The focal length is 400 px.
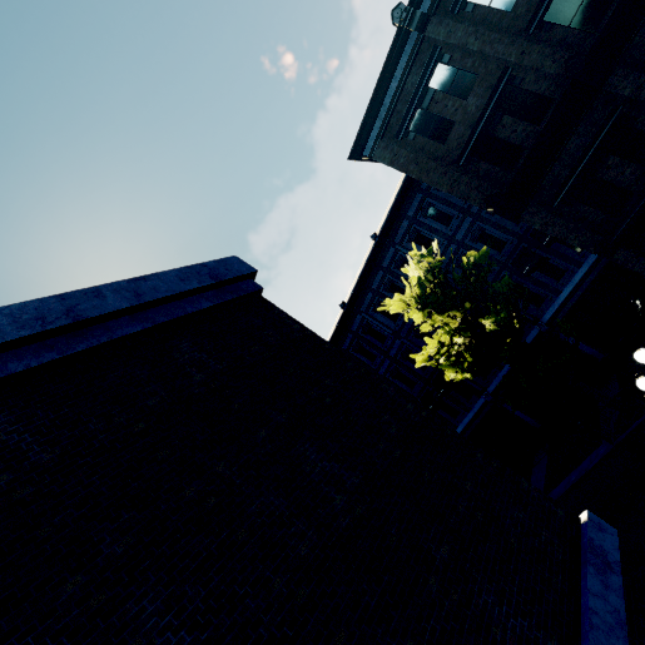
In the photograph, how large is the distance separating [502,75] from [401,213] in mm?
8658

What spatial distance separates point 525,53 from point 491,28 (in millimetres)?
1762

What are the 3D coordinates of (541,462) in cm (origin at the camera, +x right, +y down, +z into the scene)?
(1088, 696, 2125)

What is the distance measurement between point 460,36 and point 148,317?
1722cm

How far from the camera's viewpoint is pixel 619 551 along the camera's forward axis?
17.7ft

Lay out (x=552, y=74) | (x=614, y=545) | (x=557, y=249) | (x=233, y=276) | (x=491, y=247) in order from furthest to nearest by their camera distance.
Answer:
(x=491, y=247) → (x=557, y=249) → (x=552, y=74) → (x=233, y=276) → (x=614, y=545)

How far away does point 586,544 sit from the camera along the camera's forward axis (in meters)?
5.29

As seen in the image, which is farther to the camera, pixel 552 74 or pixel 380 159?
pixel 380 159

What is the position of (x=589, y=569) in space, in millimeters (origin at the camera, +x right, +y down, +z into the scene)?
(3042, 2820, 4964)

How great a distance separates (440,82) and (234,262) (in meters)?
14.5

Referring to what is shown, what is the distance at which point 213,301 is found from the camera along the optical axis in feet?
21.7

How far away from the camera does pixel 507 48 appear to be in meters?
15.3

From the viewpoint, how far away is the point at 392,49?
1684cm

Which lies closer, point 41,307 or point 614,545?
point 41,307

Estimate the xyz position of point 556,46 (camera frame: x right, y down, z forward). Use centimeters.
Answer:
(844, -1005, 1483)

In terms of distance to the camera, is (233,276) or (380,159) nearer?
(233,276)

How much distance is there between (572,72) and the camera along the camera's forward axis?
46.4 feet

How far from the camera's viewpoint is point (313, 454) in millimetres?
4920

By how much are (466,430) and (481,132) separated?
54.8 ft

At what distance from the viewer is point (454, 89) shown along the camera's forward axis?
16.8 meters

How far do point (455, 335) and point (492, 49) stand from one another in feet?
36.5

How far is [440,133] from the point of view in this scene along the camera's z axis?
691 inches

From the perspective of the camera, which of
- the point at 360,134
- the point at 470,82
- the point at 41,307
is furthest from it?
the point at 360,134
